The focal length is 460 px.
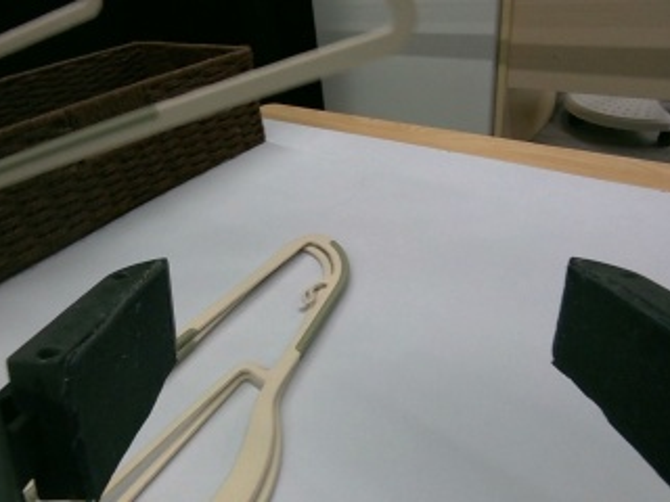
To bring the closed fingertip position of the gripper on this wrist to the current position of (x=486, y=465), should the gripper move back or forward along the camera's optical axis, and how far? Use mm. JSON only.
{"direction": "forward", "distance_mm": 111}

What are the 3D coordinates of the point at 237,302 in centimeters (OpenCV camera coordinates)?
(-7.3, 3.9, 34.2)

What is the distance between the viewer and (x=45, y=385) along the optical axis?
2.36 inches

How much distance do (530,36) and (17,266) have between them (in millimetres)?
1435

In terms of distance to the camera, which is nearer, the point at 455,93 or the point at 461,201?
the point at 461,201

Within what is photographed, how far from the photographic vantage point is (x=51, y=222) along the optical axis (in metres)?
0.42

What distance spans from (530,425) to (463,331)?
7.2 centimetres

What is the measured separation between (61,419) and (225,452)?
0.20 metres

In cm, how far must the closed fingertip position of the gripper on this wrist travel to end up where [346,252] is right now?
26.8

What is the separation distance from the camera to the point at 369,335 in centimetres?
30.1

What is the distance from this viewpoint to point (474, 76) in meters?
1.47

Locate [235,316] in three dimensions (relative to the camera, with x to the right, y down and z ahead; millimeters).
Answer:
(-73, 49, 333)

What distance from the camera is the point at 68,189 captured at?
0.43m

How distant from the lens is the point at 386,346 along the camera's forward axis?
29.2 centimetres

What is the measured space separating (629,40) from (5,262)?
4.779 ft

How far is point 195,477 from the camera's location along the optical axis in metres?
0.24

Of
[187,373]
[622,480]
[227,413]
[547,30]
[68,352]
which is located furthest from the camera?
[547,30]

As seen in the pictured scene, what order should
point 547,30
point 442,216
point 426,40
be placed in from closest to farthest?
point 442,216, point 547,30, point 426,40

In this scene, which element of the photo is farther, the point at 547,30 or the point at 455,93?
the point at 455,93

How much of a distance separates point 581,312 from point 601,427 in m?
0.18

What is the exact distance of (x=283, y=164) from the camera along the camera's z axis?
0.54 meters

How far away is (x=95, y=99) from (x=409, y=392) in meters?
0.38

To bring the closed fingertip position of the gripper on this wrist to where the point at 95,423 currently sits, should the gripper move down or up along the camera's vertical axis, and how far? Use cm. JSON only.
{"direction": "down", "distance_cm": 1.9}

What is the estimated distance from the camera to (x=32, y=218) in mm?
410

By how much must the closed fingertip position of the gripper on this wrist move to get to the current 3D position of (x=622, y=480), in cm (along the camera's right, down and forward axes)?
(12.6, 9.8, 9.7)

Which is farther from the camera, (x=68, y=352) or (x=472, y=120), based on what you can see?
(x=472, y=120)

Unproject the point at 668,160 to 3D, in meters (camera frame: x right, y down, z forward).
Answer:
(1.120, -0.305, 1.542)
